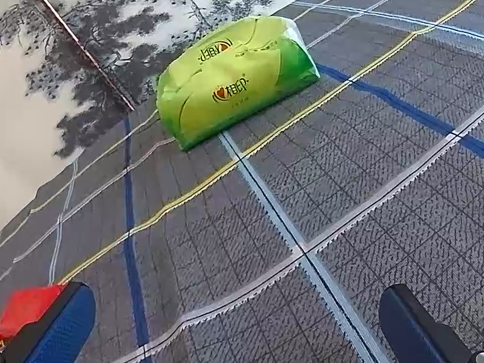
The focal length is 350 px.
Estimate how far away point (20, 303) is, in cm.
26.5
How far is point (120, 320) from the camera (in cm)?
20.1
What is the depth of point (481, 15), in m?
0.216
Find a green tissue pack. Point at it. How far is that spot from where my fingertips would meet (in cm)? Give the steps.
Where the fingertips would meet: at (238, 281), depth ≈ 12.9 cm
Green tissue pack: at (251, 62), depth ≈ 26.5 cm
Ahead = object depth − fingertip depth = 26.5 − 12.9 = 13.6 cm
Right of the fingertips ≈ 1.1 cm
Down from the fingertips ≈ -13.3 cm
Total distance = √(ahead² + right² + down²) = √(13.6² + 1.1² + (-13.3)²) = 19.1 cm
